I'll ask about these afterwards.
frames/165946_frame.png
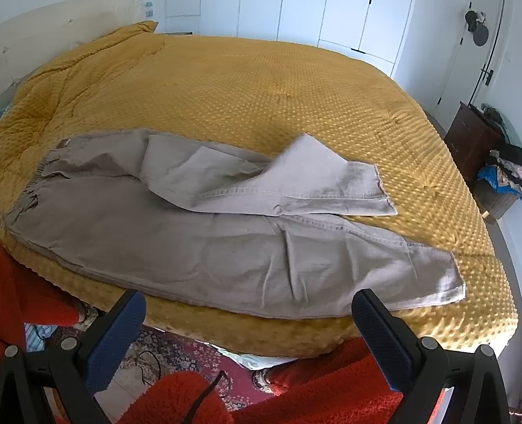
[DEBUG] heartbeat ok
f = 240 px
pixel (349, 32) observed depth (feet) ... 6.5
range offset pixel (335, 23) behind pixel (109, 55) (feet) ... 3.2
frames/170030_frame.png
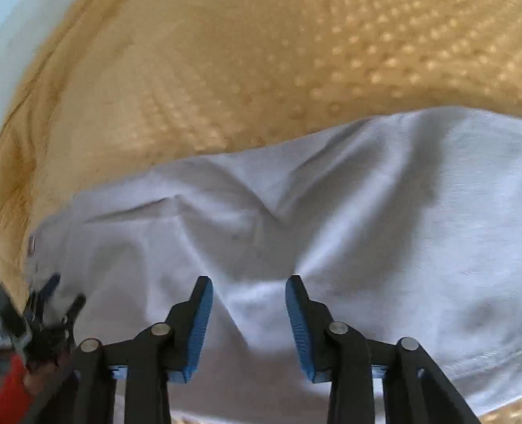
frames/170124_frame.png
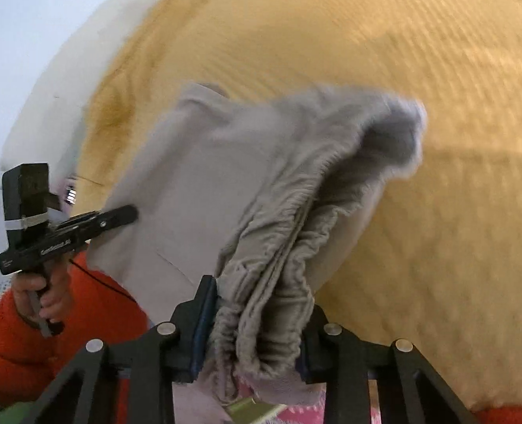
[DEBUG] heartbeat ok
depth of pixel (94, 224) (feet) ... 0.7
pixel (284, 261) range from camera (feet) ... 0.3
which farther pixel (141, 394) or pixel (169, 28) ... pixel (169, 28)
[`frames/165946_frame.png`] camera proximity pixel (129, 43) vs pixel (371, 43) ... pixel (129, 43)
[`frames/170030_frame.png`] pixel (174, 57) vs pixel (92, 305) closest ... pixel (92, 305)
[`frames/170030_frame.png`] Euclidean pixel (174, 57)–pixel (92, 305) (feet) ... 0.9
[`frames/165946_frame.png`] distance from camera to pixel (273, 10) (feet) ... 6.0
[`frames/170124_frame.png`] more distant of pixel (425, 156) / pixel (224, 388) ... pixel (425, 156)
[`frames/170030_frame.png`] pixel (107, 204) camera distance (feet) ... 0.7
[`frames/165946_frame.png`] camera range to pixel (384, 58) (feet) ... 7.2
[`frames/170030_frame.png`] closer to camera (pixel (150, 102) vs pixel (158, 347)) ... pixel (158, 347)
